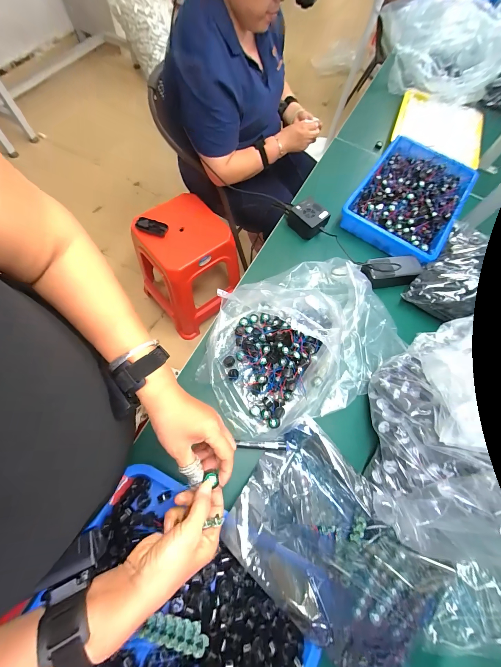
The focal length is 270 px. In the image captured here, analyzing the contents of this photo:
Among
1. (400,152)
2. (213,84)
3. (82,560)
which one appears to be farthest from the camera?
(400,152)

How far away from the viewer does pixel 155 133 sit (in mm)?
1702

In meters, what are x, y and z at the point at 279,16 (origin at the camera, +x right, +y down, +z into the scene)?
(0.079, -0.869, 0.739)

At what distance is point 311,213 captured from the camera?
25.90 inches

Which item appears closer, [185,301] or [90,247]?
[90,247]

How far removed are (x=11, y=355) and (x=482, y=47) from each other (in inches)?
60.40

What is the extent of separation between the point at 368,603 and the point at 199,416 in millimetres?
379

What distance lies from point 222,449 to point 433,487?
1.056 feet

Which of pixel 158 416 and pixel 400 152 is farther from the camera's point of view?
pixel 400 152

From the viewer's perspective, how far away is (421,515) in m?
0.40

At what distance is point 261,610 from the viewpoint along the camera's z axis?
0.40 meters

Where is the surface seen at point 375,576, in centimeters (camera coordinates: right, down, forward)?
(18.7, 36.4, 40.5)

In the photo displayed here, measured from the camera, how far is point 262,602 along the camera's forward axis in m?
0.40

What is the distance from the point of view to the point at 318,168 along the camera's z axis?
1031 mm

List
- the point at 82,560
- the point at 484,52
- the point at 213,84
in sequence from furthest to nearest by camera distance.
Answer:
the point at 484,52
the point at 213,84
the point at 82,560

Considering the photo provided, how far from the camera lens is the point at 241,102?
0.80m

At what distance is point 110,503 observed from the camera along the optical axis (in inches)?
16.94

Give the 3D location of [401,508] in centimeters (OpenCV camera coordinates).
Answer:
(23.1, 26.8, 41.4)

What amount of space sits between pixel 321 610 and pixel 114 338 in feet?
1.55

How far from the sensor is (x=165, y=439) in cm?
31.2

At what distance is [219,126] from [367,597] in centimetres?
108.8

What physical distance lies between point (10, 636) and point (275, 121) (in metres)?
1.39

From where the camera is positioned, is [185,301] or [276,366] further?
[185,301]
